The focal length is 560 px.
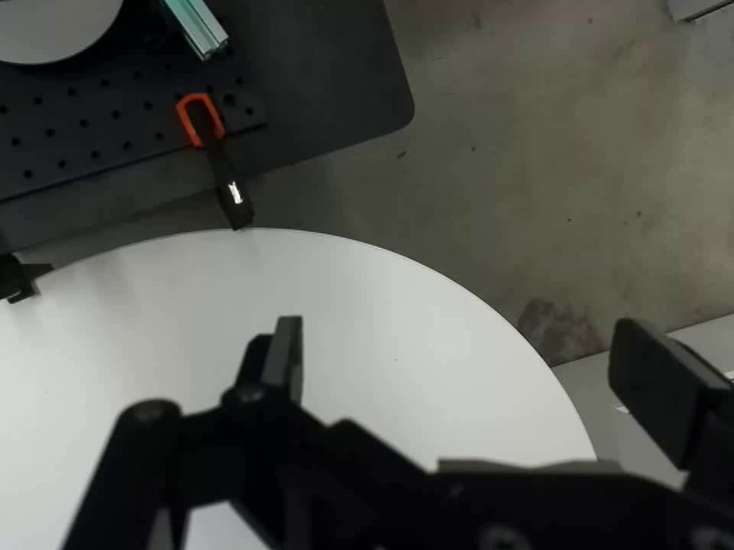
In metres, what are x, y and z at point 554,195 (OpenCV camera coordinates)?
(0.521, -0.223, 1.580)

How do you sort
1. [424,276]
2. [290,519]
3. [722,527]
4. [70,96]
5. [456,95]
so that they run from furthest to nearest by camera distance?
[456,95] > [424,276] > [70,96] > [290,519] > [722,527]

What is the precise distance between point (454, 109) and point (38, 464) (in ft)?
4.106

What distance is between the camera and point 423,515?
79 mm

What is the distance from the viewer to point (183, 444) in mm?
102

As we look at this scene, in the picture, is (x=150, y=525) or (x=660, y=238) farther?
(x=660, y=238)

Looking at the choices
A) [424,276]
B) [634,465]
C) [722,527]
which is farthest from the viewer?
[634,465]

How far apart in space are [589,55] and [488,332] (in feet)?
4.092

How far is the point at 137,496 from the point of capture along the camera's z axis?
8.6 centimetres

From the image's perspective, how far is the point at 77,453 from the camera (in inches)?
21.53

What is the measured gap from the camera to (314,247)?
1.984 ft

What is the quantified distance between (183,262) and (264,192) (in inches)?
32.08

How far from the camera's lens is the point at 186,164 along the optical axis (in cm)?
54.2

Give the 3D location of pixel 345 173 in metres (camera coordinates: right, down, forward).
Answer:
(-0.054, -0.255, 1.410)

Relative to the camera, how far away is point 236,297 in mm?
582

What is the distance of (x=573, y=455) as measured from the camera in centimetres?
71.7

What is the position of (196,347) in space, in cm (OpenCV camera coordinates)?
(-17.6, 7.5, 57.3)

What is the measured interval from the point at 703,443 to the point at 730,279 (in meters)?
2.001

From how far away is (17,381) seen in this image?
532 millimetres

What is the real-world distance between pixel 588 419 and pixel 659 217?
785 millimetres

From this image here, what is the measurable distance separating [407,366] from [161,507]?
0.558 m

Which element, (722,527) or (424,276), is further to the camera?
(424,276)

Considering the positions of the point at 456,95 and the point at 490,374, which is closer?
the point at 490,374
